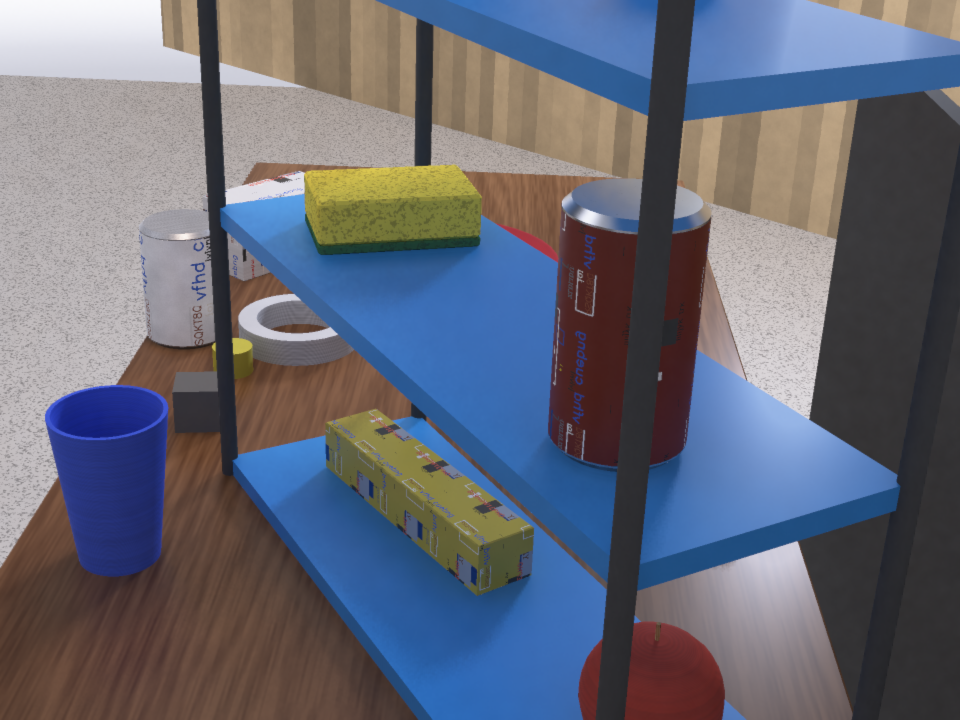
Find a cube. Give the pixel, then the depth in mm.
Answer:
(196, 402), 1079 mm

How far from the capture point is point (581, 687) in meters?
0.731

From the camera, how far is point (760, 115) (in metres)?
4.205

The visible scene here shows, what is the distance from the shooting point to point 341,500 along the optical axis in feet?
3.209

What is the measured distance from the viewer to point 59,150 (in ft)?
15.460

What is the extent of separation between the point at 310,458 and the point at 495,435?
15.78 inches

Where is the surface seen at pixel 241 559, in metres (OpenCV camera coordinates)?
(-0.162, 0.136, 0.929)

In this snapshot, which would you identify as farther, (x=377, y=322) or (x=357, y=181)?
(x=357, y=181)

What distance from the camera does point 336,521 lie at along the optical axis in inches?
37.50

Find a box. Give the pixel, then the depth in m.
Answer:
[430,501], 0.908 m

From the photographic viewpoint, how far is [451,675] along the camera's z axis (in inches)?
31.64

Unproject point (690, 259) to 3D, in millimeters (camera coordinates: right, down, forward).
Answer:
(91, -43, 588)

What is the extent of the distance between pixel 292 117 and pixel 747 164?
5.977 feet

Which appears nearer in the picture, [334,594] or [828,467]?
[828,467]

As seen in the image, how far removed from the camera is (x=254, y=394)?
1154 millimetres

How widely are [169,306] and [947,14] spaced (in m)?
3.078

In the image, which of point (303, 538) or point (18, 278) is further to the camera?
point (18, 278)

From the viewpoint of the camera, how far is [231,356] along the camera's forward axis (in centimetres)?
99.2

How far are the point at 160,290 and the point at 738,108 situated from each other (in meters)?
0.806
